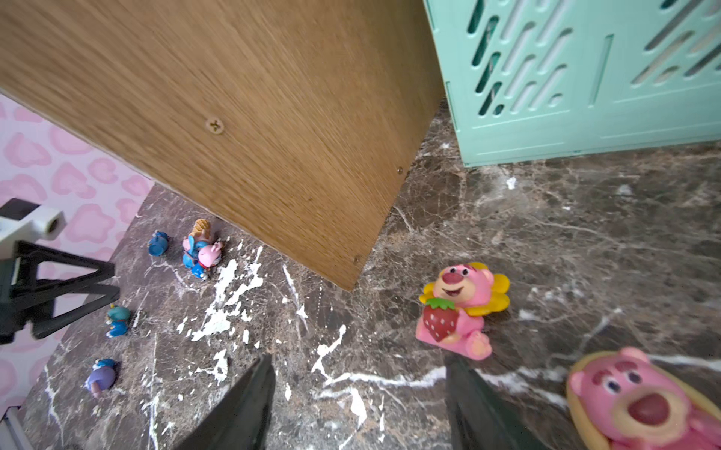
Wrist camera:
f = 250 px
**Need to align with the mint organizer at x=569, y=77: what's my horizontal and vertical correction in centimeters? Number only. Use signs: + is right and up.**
12, 9

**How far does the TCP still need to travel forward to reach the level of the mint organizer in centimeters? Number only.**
11

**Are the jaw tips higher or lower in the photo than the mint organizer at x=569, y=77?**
lower

